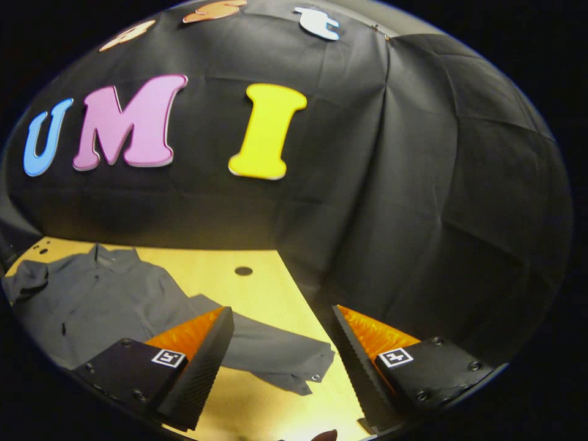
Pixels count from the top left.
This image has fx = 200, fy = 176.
Which would the camera see as farther away: pixel (146,149) or pixel (383,238)? -> pixel (383,238)
What distance separates pixel (379,271) from the camera? Report lengths in cm. -> approx. 56.5 cm
Does pixel (321,297) appear closer to the camera than pixel (233,215) in this picture? -> nope
For this image, determine the depth of pixel (373,114). Report lengths in cm. -> approx. 57.0 cm
